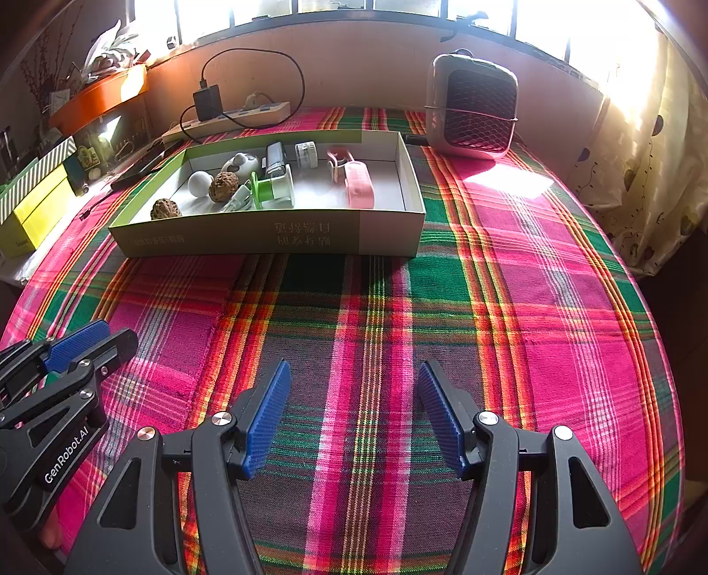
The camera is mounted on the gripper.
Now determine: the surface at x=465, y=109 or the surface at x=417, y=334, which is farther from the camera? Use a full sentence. Of the surface at x=465, y=109 and the surface at x=417, y=334, the one farther from the camera is the surface at x=465, y=109.
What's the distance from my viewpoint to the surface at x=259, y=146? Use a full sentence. The depth at the surface at x=259, y=146 is 24.1 centimeters.
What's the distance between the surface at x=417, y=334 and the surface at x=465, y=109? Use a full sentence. As the crow flies, the surface at x=417, y=334 to the surface at x=465, y=109 is 26.2 centimeters.
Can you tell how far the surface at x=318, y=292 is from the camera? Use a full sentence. The range from the camera to the surface at x=318, y=292 is 15.4 centimeters.
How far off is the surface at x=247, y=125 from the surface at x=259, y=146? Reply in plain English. Straight-line distance, the surface at x=259, y=146 to the surface at x=247, y=125: 20.0 centimeters.
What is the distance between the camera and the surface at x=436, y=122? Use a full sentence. The distance from the camera to the surface at x=436, y=122 comes out to 25.2 centimeters.
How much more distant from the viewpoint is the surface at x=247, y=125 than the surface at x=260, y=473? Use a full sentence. Behind the surface at x=260, y=473, at a greater camera distance, sits the surface at x=247, y=125, by 27.4 centimeters.
